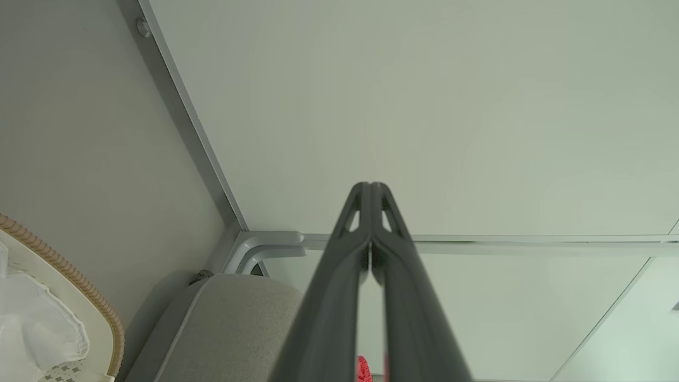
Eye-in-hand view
i need the depth for pixel (181, 73)
Give it in cm. No need to be exact. Reply in plain English. -> From the viewpoint of this photo, pixel (181, 73) is 65 centimeters away.
Please report the distance between the lens and pixel (384, 93). Give it in cm. No need to be exact. Reply in plain English. -> The estimated depth of pixel (384, 93) from the camera is 62 centimeters.
Could you estimate how far pixel (193, 351) is from the camera? Give it in cm. No need to be exact. Reply in plain English. -> Pixel (193, 351) lies at roughly 60 centimeters from the camera.
please estimate depth for pixel (522, 267)
Give it in cm. No need to be exact. Reply in plain English. -> From the viewpoint of this photo, pixel (522, 267) is 86 centimeters away.
For this image, determine the depth of pixel (45, 23). Give it in cm. No need to be exact. Reply in plain English. -> The distance between the lens and pixel (45, 23) is 49 centimeters.
